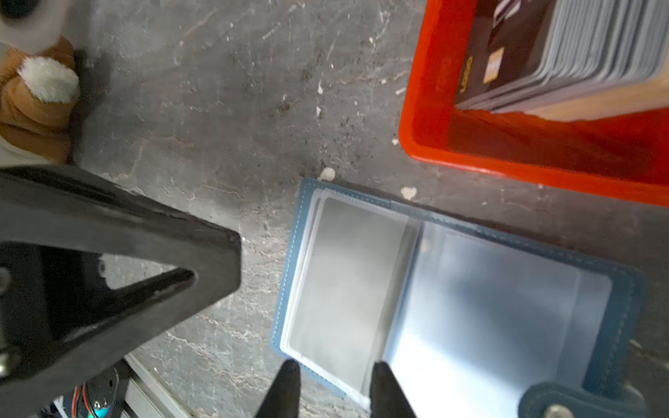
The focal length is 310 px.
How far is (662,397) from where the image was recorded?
113 mm

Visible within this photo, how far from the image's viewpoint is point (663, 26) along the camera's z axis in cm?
8.2

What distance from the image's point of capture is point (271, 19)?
0.699 feet

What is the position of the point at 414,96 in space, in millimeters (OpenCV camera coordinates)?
(32, -42, 120)

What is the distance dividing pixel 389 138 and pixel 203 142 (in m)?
0.155

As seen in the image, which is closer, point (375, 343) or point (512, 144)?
point (512, 144)

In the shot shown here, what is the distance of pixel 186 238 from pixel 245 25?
18.4 centimetres

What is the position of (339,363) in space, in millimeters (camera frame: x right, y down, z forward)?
(3, 78, 167)

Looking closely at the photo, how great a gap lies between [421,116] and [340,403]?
15.2 centimetres

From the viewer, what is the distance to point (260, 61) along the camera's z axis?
0.217 m

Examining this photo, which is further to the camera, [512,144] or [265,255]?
[265,255]

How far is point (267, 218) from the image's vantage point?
0.209 m

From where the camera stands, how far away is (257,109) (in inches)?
8.52

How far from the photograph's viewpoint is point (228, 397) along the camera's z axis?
221 millimetres

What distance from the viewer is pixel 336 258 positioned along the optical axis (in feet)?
0.562

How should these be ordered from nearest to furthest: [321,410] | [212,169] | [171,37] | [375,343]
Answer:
1. [375,343]
2. [321,410]
3. [212,169]
4. [171,37]

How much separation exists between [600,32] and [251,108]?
192 mm
